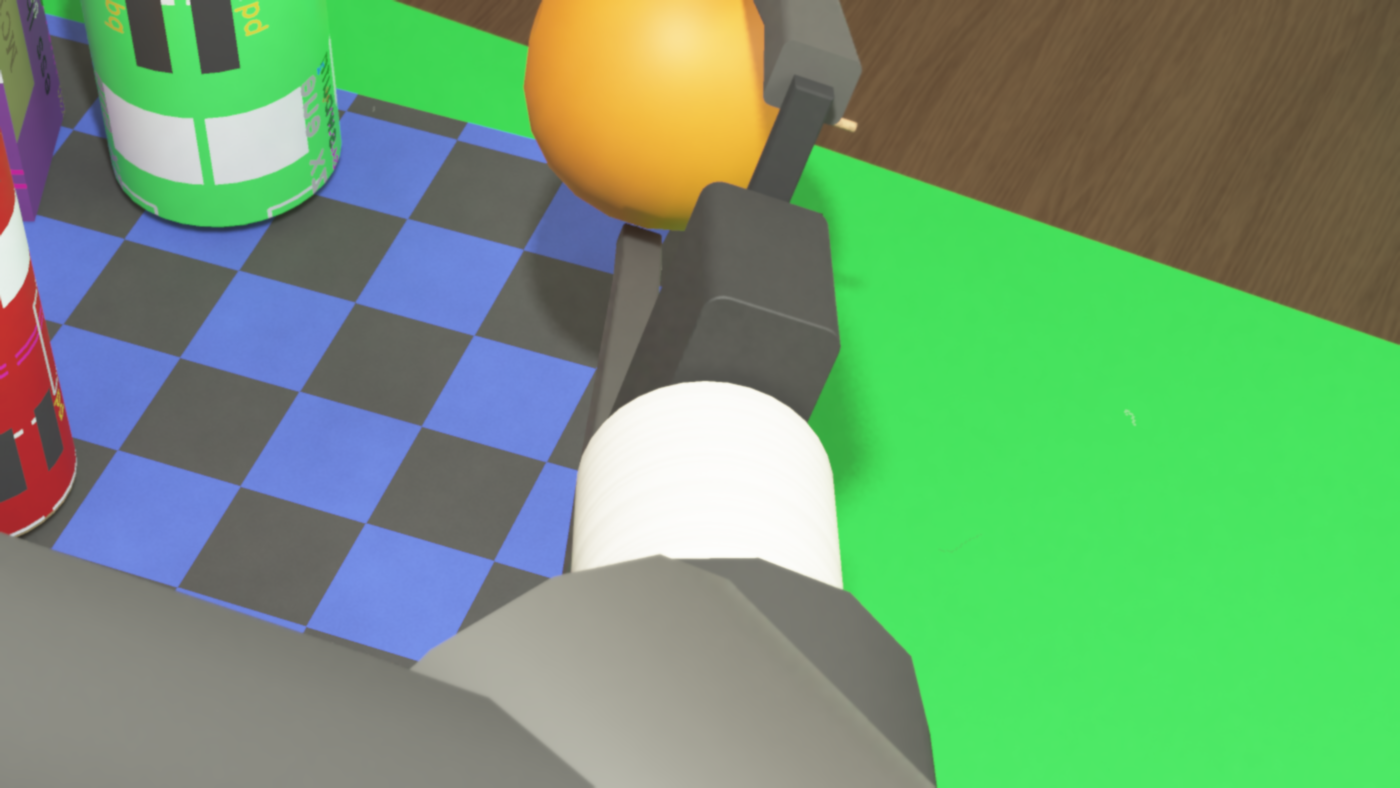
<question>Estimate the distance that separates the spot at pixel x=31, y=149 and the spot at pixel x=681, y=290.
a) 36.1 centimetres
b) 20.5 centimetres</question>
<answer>a</answer>
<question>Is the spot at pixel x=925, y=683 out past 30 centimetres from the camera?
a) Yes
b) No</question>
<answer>a</answer>
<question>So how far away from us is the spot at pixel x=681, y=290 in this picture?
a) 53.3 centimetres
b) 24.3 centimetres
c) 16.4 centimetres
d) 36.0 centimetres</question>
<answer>a</answer>
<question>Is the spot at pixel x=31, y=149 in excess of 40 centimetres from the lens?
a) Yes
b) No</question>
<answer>a</answer>
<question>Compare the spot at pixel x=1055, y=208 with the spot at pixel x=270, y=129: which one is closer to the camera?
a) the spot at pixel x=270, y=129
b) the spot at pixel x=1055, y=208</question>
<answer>a</answer>
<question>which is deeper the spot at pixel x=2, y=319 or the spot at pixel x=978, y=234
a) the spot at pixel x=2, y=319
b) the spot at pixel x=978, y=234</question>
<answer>b</answer>
